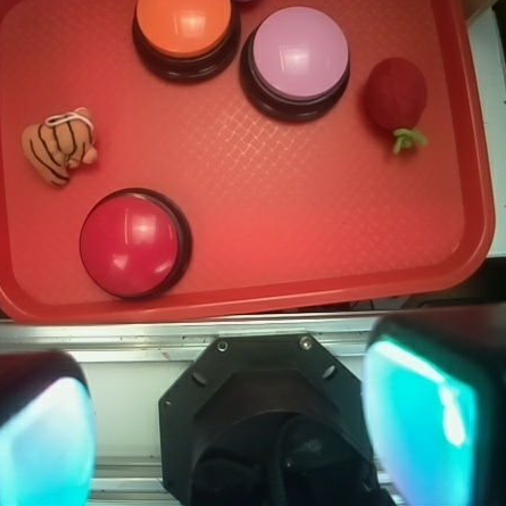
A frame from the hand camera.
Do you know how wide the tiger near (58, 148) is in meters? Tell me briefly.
0.054 m, roughly.

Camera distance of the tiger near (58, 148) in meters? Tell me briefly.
Approximately 0.274 m.

